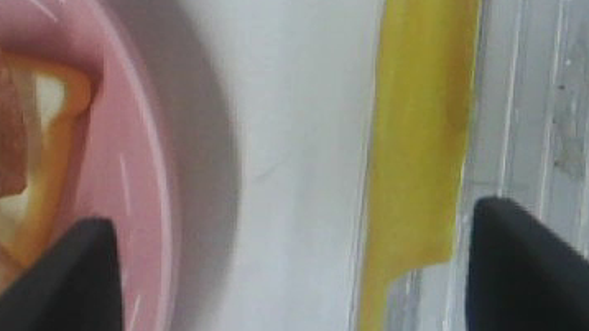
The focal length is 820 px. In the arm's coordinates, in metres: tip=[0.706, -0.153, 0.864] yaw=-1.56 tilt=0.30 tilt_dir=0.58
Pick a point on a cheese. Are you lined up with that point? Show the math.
Cheese: at (418, 116)
Spot straight below the gripper: (338, 115)
Offset right in the picture: about 0.023 m
Offset up in the picture: about 0.005 m
Picture right, in the arm's axes = (cos(yaw), sin(yaw)) = (cos(-1.56), sin(-1.56)) = (0.011, -1.000)
Picture up, in the arm's axes = (-sin(yaw), cos(yaw)) = (1.000, 0.011)
Move = offset right * picture right + offset up * picture up = 0.023 * (0.011, -1.000) + 0.005 * (1.000, 0.011) = (0.005, -0.023) m
Goal = tip + move = (0.706, -0.153) + (0.005, -0.023) = (0.711, -0.176) m
Length of the move = sqrt(0.005^2 + (-0.023)^2) = 0.024 m
Lined up (within 0.02 m)? 0.024 >= 0.02, so no
